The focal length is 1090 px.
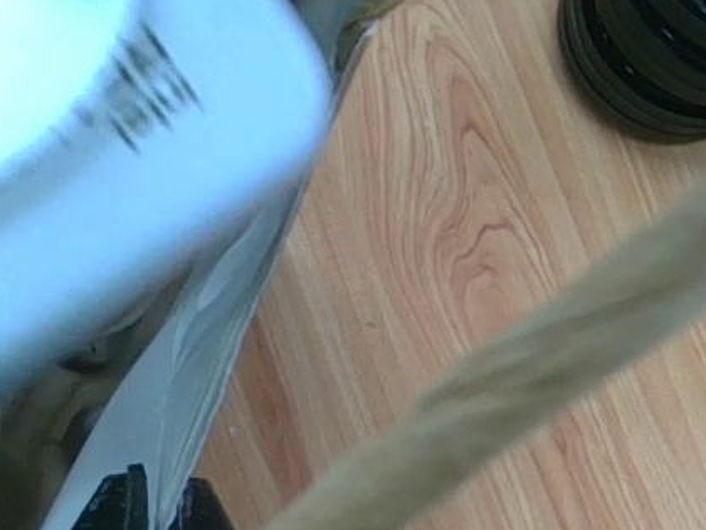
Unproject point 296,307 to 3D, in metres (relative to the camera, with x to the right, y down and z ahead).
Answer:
(-0.022, 0.016, 0.401)

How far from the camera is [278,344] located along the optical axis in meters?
0.395

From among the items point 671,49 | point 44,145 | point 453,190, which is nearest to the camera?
point 44,145

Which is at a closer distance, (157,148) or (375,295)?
(157,148)

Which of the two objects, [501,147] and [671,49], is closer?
[671,49]

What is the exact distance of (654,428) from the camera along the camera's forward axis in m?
0.421

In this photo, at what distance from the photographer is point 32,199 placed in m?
0.062

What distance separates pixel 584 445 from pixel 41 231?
370 mm

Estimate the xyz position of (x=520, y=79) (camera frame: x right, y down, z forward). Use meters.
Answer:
(0.062, -0.071, 0.454)

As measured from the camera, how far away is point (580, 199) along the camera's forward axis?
444mm

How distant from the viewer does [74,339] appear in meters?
0.065

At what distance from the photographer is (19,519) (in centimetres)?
33.7

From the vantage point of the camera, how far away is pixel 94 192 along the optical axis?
0.063m

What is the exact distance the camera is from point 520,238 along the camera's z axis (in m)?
0.432

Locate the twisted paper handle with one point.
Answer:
(604, 285)

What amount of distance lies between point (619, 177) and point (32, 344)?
0.408m

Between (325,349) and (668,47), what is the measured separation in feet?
0.503

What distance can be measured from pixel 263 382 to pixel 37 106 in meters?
0.333
